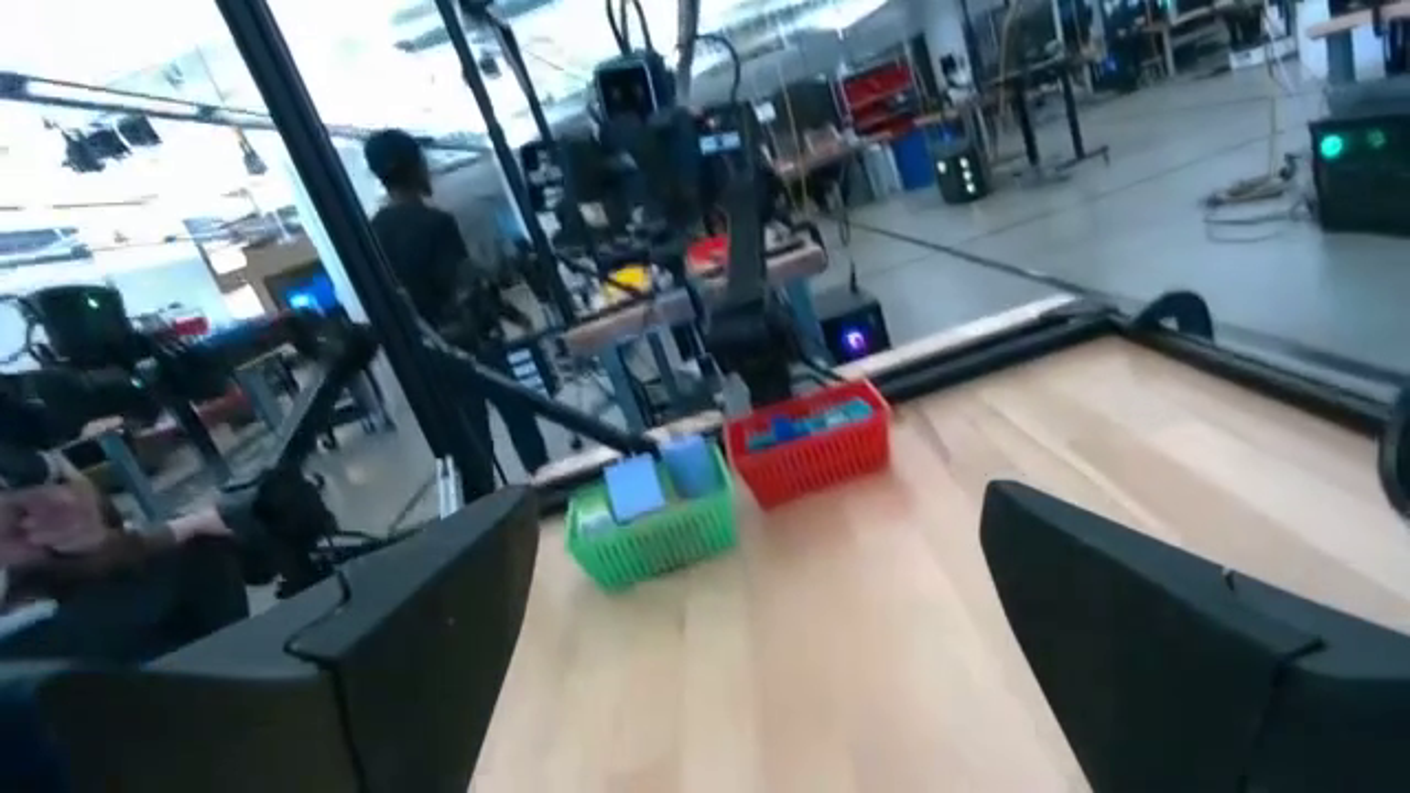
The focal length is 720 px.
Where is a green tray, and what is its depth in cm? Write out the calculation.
Pixel: (624, 553)
Edge pixels: (569, 547), (732, 499)
Span in pixels = sqrt((732 - 569)^2 + (547 - 499)^2) = 170 px
True span: about 14.2 cm
Depth = focal length * true span / span in pixels = 720 * 14.2 / 170 = 60.1 cm
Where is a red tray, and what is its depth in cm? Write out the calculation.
Pixel: (800, 465)
Edge pixels: (737, 469), (888, 415)
Span in pixels = sqrt((888 - 737)^2 + (469 - 415)^2) = 160 px
True span: about 14.4 cm
Depth = focal length * true span / span in pixels = 720 * 14.4 / 160 = 64.8 cm
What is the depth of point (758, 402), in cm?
78.9
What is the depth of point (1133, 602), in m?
0.076
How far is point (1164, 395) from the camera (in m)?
0.603
